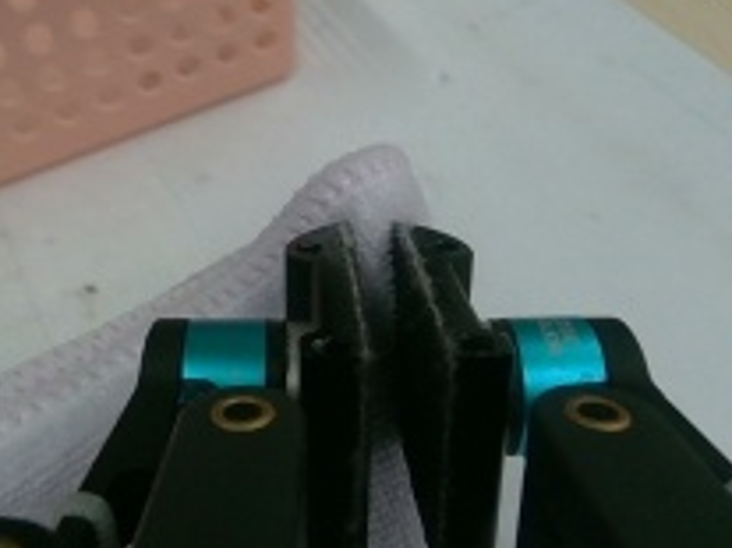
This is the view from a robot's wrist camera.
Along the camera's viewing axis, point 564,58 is 31 cm out.
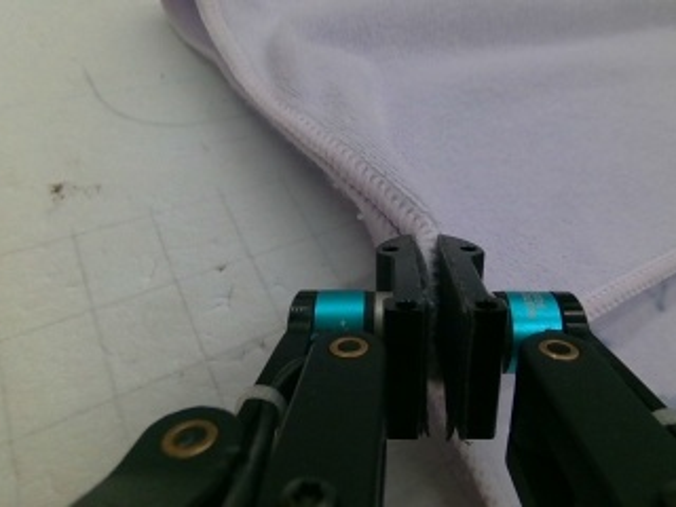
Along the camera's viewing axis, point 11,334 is 11 cm out.
